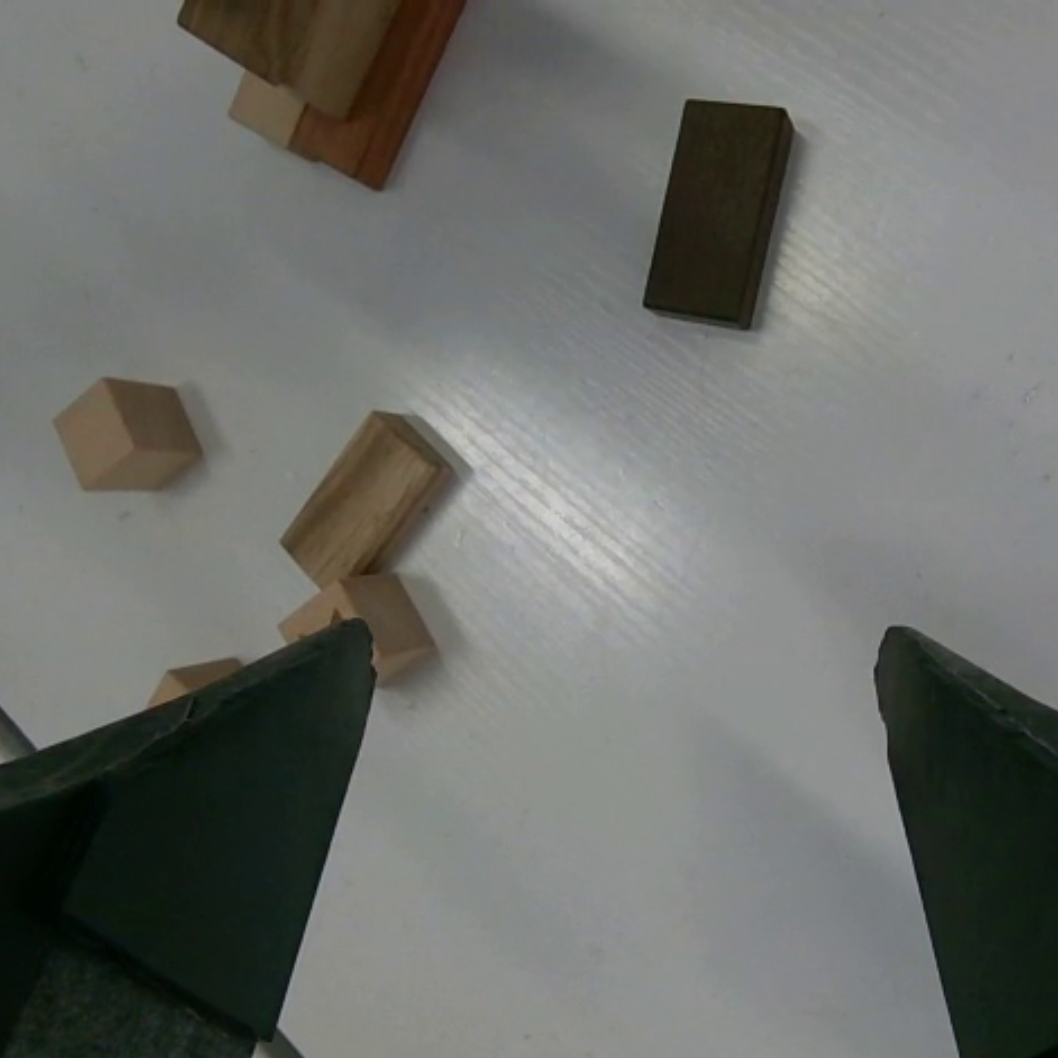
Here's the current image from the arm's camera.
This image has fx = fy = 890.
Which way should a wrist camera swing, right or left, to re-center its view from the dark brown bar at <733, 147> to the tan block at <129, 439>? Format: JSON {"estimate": "left"}
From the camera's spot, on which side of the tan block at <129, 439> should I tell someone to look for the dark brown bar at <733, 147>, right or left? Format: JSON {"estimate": "right"}
